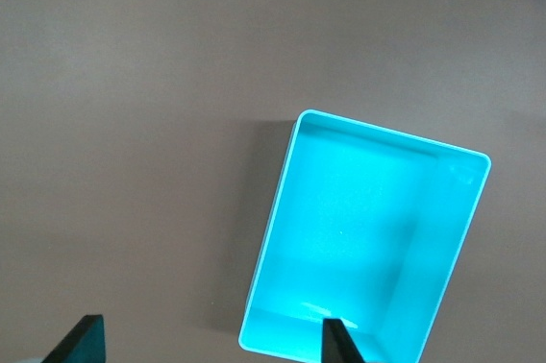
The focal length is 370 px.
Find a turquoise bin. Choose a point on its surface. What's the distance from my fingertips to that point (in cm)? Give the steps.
Where the fingertips would meet: pixel (216, 326), depth ≈ 16.4 cm
Turquoise bin: pixel (374, 205), depth ≈ 55.8 cm
Forward = object depth - fingertip depth = 55.8 - 16.4 = 39.4 cm
Right of the fingertips ≈ 21.2 cm
Down from the fingertips ≈ -3.7 cm
Straight-line distance = √(forward² + right² + down²) = √(39.4² + 21.2² + (-3.7)²) = 44.9 cm
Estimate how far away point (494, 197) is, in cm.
55.4
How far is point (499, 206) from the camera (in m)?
0.556
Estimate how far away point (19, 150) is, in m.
0.547
